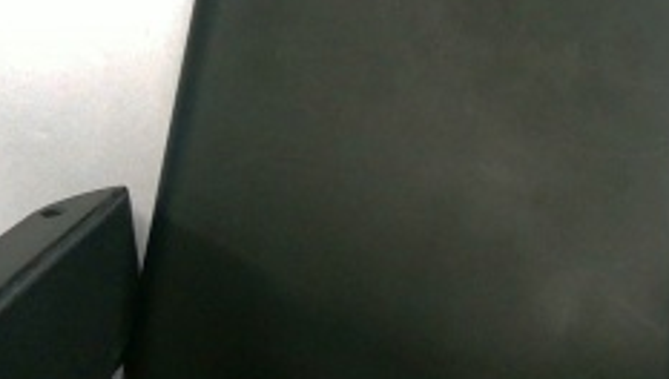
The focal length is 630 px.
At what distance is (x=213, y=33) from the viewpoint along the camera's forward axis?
0.314 ft

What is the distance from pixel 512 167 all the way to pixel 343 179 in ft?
0.07

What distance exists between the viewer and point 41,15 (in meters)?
0.11

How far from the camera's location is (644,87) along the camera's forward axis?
7.8 centimetres

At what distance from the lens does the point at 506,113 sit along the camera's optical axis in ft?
0.26

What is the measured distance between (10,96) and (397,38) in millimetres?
66

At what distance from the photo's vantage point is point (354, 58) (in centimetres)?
8.3

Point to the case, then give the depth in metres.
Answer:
(429, 193), 0.080 metres

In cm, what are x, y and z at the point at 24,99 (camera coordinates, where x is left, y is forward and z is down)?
(5.0, 10.6, -1.5)

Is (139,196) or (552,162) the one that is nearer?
(552,162)

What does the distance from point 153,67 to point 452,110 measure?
0.170ft

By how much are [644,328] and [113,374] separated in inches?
2.64

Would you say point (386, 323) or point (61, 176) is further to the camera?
point (61, 176)

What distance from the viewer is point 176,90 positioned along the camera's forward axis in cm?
10.4

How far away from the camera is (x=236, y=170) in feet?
0.28

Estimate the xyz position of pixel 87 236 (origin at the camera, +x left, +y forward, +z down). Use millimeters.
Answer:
(28, 75, 5)

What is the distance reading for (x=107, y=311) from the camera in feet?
0.26

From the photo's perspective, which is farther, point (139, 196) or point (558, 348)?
point (139, 196)
